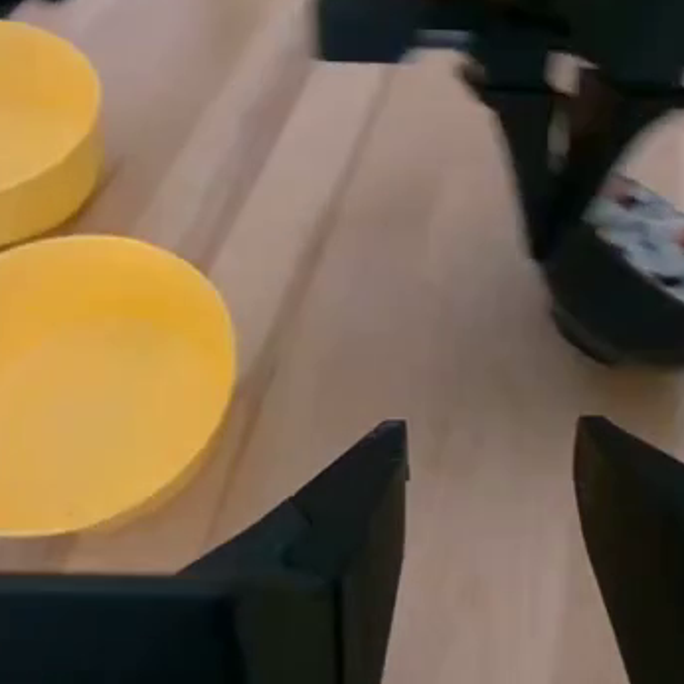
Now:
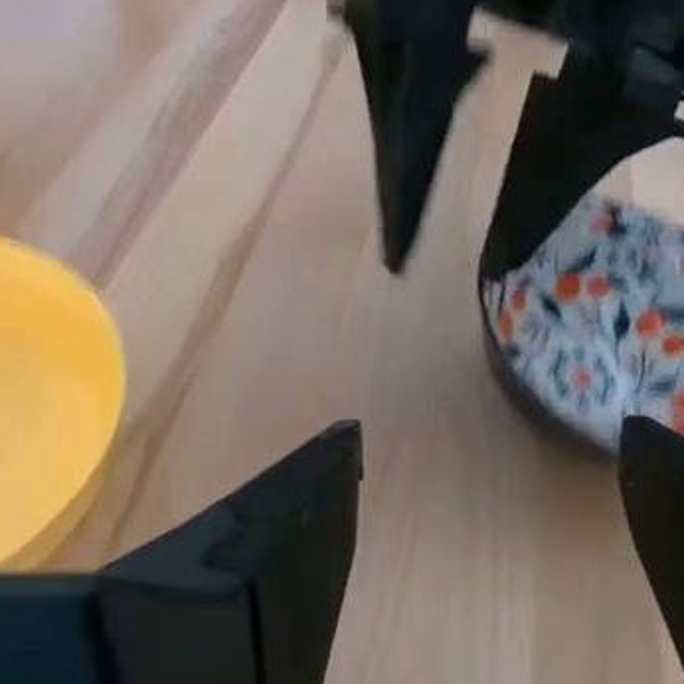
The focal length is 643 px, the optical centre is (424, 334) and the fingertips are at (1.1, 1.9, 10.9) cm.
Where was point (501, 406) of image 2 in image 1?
[561, 354]
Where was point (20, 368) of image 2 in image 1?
[148, 343]
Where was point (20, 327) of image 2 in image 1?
[147, 311]
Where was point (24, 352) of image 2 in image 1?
[151, 331]
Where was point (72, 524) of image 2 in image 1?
[195, 472]
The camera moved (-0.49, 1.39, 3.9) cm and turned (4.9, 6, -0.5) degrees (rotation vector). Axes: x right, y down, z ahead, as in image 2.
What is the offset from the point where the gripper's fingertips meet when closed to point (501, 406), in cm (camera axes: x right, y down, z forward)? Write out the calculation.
In image 1: (561, 354)
Lens distortion: too large to triangulate
Depth by eye ~ 26.5 cm
Right of the camera = (x - centre x) * depth / focal length = (501 - 424) * 26.5 / 643 = 3.2 cm
Down from the camera = (y - centre y) * depth / focal length = (406 - 334) * 26.5 / 643 = 3.0 cm
Offset = (right, down, depth) - fingertips = (3.2, 3.0, 26.5) - (1.1, 1.9, 10.9) = (2.1, 1.1, 15.6) cm
Between the fingers? no
